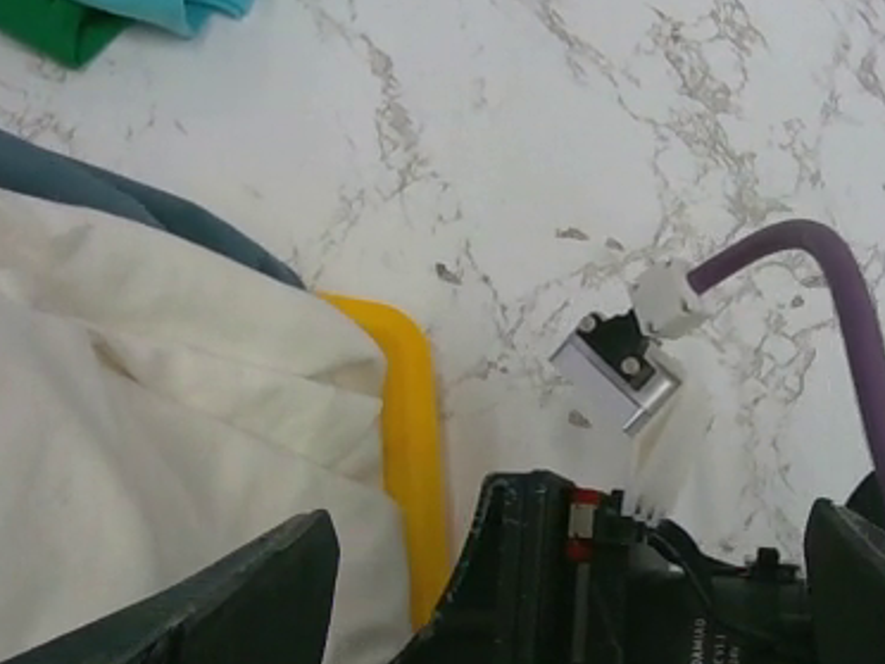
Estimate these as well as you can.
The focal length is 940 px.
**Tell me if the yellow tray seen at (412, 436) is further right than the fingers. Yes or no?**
no

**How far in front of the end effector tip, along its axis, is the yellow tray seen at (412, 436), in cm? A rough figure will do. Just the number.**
14

